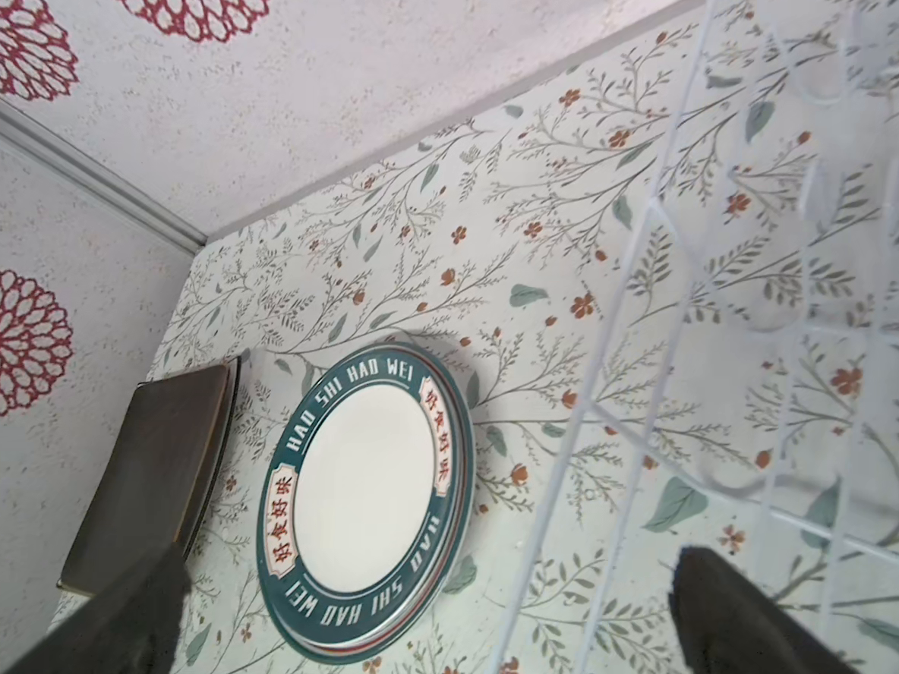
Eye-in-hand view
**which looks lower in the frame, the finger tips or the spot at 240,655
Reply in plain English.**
The spot at 240,655 is lower in the frame.

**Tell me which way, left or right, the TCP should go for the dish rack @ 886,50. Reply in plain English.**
To reach the dish rack @ 886,50, the hand has to go right.

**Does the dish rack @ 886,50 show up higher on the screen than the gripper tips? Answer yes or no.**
Yes.

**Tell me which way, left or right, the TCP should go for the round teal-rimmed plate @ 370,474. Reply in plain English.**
To reach the round teal-rimmed plate @ 370,474, the hand has to go left.

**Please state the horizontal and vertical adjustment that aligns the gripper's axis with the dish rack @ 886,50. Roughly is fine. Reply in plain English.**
To line the gripper up with the dish rack @ 886,50 in its own frame, it should move 27 cm to the right and 7 cm up.

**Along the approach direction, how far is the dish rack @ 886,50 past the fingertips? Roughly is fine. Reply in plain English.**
Along where the gripper points, the separation between its tips and the dish rack @ 886,50 is 26 cm.

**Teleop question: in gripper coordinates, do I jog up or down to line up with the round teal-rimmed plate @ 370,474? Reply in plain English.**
In the gripper's own frame, the vertical direction toward the round teal-rimmed plate @ 370,474 is down.

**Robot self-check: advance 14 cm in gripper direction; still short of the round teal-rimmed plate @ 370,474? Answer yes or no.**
Yes

